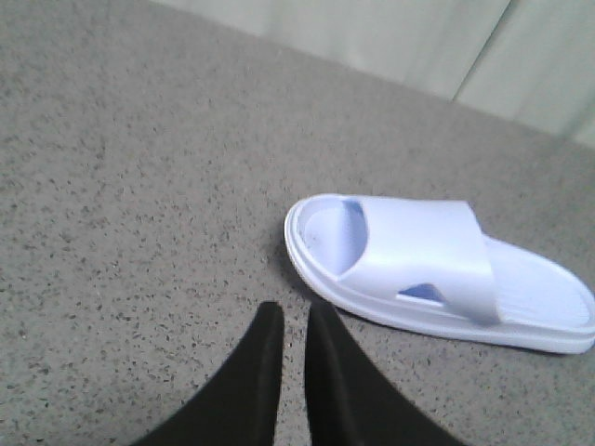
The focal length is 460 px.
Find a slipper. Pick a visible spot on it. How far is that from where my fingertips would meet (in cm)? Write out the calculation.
Where the fingertips would meet: at (296, 334), depth ~ 11.6 cm
Slipper: at (414, 265), depth ~ 27.4 cm
Ahead = object depth - fingertip depth = 27.4 - 11.6 = 15.8 cm
Right of the fingertips ~ 7.0 cm
Down from the fingertips ~ 0.3 cm
Total distance = sqrt(ahead**2 + right**2 + down**2) = sqrt(15.8**2 + 7.0**2 + 0.3**2) = 17.3 cm
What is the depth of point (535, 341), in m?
0.305
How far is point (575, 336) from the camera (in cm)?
30.9
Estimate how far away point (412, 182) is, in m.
0.425
